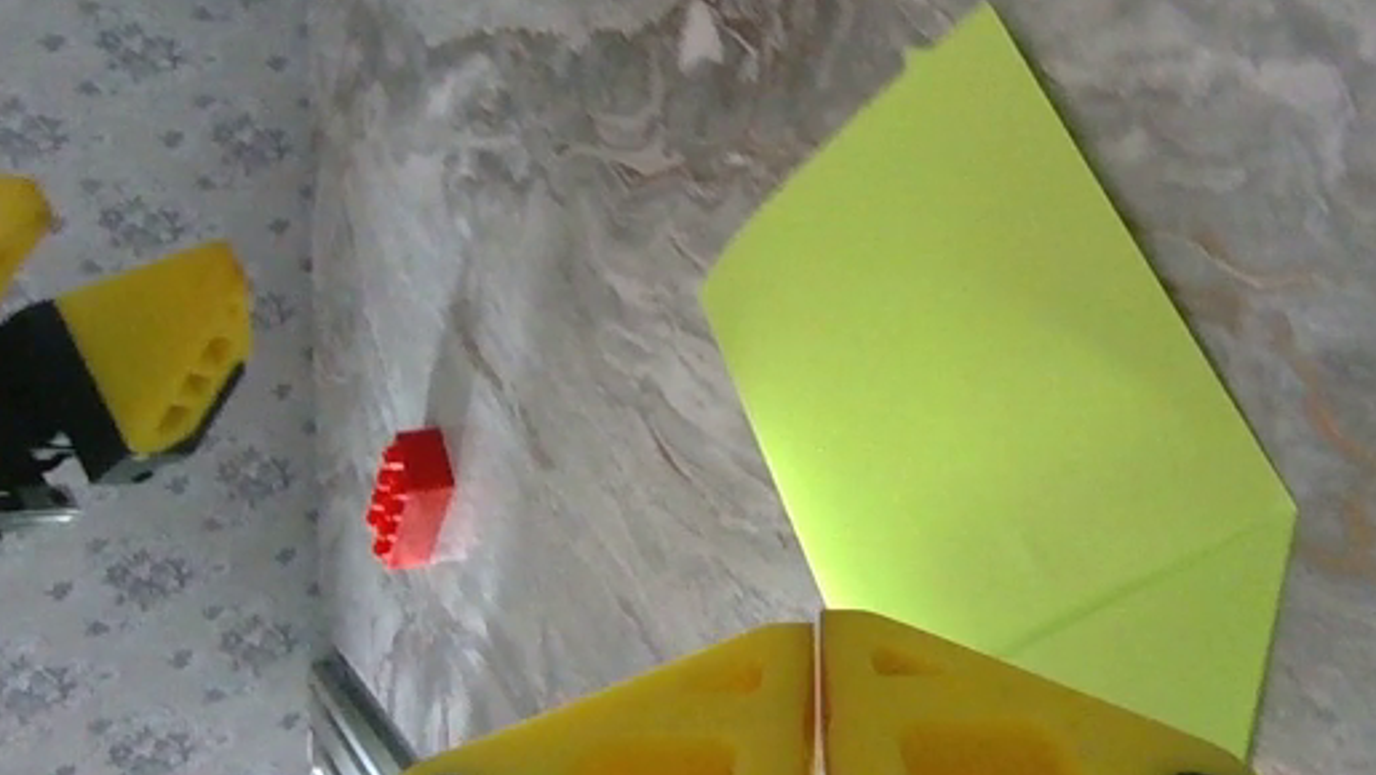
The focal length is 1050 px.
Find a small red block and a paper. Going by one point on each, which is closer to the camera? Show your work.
Small red block: at (415, 477), depth ≈ 44.5 cm
Paper: at (1003, 436), depth ≈ 18.3 cm
Compare the depths: 18.3 < 44.5
Answer: paper
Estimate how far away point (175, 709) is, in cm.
68.7
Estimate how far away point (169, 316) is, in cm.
30.7
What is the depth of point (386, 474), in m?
0.456
